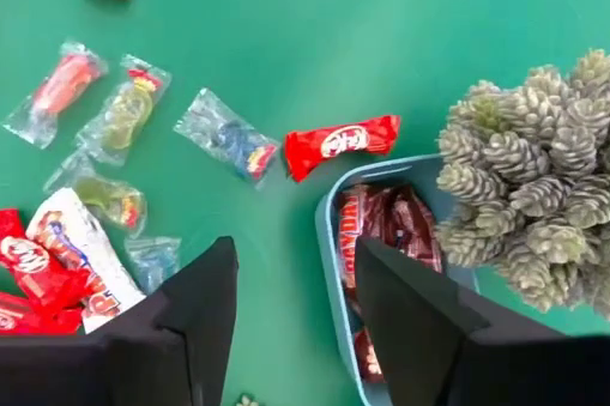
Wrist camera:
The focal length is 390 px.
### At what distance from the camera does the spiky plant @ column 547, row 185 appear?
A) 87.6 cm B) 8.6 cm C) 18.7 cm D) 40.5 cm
C)

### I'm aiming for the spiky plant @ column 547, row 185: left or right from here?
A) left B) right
B)

